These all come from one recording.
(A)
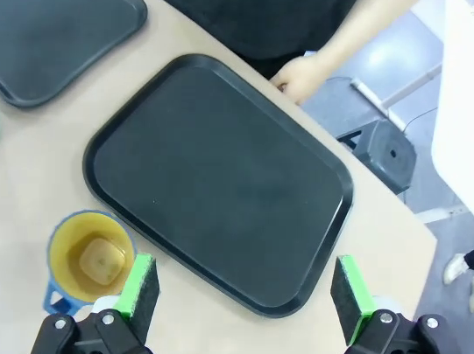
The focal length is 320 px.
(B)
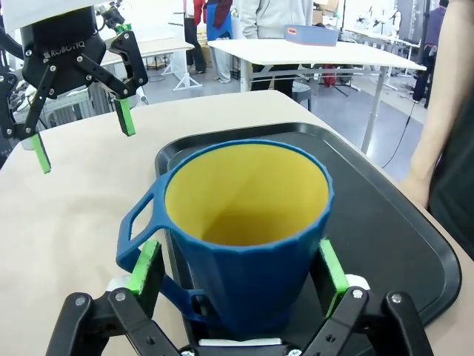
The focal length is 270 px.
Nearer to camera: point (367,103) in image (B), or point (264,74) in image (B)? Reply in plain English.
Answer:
Checking point (367,103) in image (B) against point (264,74) in image (B), the one with less depth is point (264,74) in image (B).
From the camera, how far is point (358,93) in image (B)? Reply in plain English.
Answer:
The distance from the camera to point (358,93) in image (B) is 321.1 centimetres.
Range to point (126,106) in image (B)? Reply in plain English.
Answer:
The camera sees point (126,106) in image (B) at a depth of 23.6 centimetres.
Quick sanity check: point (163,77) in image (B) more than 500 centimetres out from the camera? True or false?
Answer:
false
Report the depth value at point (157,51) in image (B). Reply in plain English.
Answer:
The camera sees point (157,51) in image (B) at a depth of 117.8 centimetres.
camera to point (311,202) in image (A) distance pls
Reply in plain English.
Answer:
Seen from the camera, point (311,202) in image (A) lies at a depth of 45.2 centimetres.
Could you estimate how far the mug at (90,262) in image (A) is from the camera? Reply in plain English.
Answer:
The mug at (90,262) in image (A) has a depth from the camera of 33.0 centimetres.
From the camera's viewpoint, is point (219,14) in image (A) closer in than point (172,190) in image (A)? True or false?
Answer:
false
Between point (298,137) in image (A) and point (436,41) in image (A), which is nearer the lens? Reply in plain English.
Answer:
Between point (436,41) in image (A) and point (298,137) in image (A), the one more in the foreground is point (298,137) in image (A).
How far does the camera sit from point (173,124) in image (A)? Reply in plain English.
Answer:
As far as I can tell, point (173,124) in image (A) is 41.2 centimetres from the camera.
